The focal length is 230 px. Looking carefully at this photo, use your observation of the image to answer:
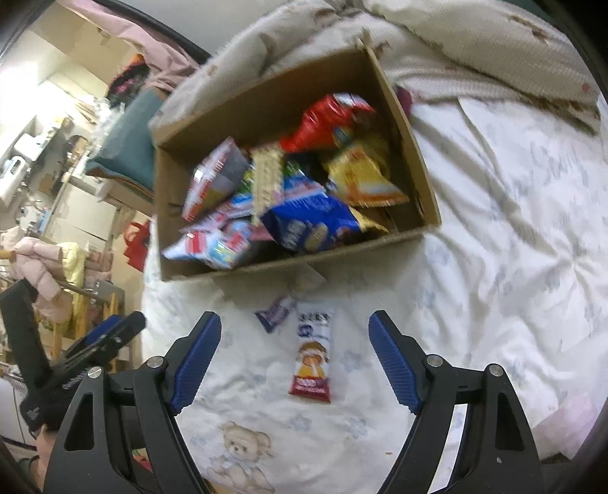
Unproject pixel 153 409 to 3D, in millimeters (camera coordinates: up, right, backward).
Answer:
(-47, -42, -49)

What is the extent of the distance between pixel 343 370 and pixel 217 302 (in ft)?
0.612

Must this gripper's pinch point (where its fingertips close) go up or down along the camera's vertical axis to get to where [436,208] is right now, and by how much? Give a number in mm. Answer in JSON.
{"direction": "up", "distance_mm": 66}

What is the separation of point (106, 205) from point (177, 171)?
9.021 feet

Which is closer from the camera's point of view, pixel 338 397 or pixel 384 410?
pixel 384 410

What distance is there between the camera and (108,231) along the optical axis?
202.8 cm

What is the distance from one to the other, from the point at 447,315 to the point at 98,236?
9.283ft

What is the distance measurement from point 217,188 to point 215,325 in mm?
183

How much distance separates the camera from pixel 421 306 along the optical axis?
0.189 m

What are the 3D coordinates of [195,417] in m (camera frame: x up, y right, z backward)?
(-0.231, -0.140, -0.249)

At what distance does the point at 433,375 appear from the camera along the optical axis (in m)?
0.062

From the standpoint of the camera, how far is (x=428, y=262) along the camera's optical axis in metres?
0.200

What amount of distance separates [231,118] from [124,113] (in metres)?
0.615

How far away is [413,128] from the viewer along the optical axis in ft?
0.790

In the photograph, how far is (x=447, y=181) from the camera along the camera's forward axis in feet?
0.667

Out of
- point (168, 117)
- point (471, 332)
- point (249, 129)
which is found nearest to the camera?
point (471, 332)

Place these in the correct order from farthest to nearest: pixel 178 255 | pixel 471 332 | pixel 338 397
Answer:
pixel 178 255 > pixel 338 397 > pixel 471 332

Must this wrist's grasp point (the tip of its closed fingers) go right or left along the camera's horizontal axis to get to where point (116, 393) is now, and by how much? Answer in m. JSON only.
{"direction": "left", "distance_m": 0.065}

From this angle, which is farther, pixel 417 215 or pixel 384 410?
pixel 417 215

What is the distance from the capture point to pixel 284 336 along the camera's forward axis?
9.56 inches

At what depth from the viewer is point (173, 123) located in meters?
0.279

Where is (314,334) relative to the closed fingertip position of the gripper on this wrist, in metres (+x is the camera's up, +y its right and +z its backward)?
(-0.041, 0.018, -0.084)

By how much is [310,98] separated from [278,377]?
1.021 feet

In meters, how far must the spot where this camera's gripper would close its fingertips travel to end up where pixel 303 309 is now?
0.118

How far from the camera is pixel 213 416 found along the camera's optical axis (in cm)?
23.8

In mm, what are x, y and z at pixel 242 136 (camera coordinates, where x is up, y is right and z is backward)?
(156, -70, -281)
